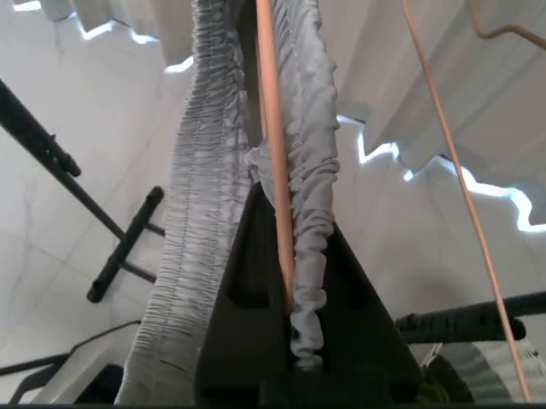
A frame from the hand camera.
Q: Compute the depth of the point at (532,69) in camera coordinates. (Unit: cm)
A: About 93.5 centimetres.
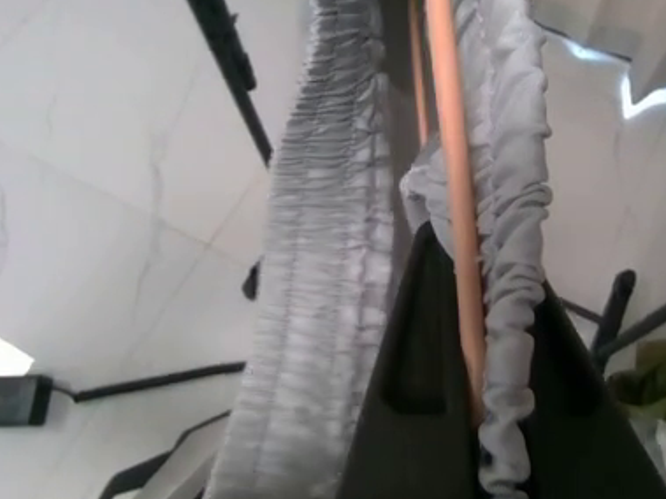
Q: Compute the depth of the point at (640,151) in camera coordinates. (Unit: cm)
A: About 130.9 centimetres.
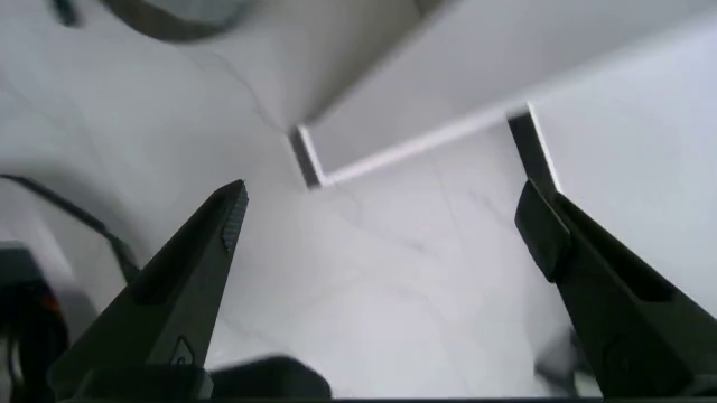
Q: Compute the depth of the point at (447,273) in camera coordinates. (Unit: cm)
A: About 117.7 centimetres.
